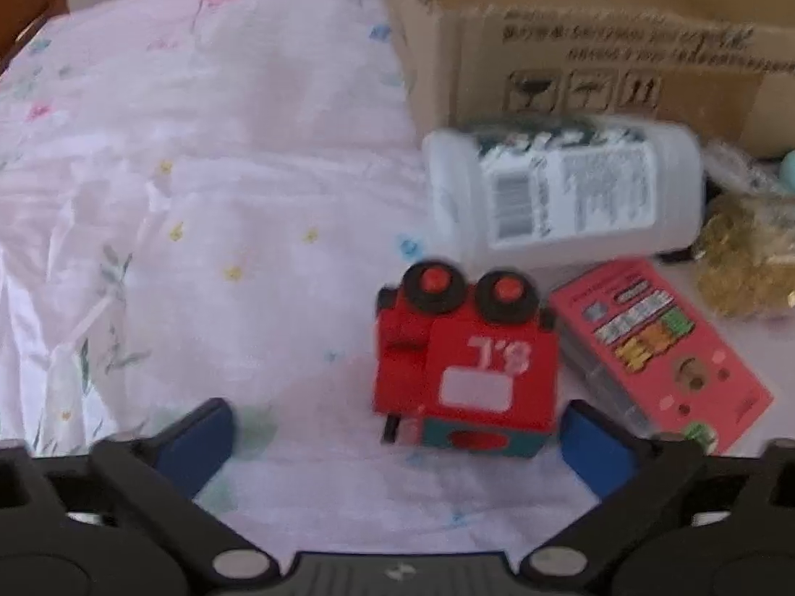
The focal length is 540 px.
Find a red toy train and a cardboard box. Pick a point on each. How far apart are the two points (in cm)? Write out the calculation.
Red toy train: at (468, 358), depth ~ 13.8 cm
Cardboard box: at (516, 15), depth ~ 16.0 cm
Offset across the image ~ 10.9 cm
Depth offset = 16.0 - 13.8 = 2.2 cm
Distance = sqrt(offset across the image**2 + depth offset**2) = sqrt(10.9**2 + 2.2**2) = 11.1 cm
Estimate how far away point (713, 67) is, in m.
0.182
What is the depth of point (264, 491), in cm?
13.9
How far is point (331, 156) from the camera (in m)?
0.226
